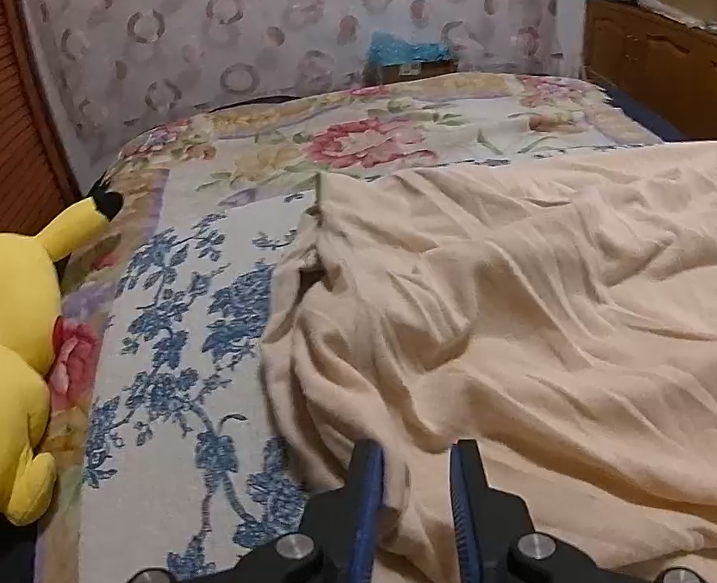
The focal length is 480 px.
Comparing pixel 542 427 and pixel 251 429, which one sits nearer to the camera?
pixel 542 427

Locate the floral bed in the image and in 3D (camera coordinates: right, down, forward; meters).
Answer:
(166, 310), at (-0.101, 0.009, 0.235)

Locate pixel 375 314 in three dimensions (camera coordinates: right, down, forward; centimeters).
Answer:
(0.6, 0.8, 17.1)

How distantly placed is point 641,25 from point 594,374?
2.046m

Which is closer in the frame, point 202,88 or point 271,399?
point 271,399

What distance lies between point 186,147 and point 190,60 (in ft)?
2.907

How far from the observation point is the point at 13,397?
15.81 inches

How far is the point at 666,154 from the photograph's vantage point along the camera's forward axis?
29.7cm

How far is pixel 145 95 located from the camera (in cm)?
173.2

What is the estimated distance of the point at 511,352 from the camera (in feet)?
0.565

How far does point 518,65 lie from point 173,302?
7.000 feet

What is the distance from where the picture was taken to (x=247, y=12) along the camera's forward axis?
1628 mm

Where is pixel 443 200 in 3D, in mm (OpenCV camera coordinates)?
(41, -45, 229)

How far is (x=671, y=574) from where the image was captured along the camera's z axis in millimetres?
55

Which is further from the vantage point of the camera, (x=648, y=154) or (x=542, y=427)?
(x=648, y=154)

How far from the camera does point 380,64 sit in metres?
1.765

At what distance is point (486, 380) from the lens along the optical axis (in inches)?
6.12

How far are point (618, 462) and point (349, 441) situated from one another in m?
0.087
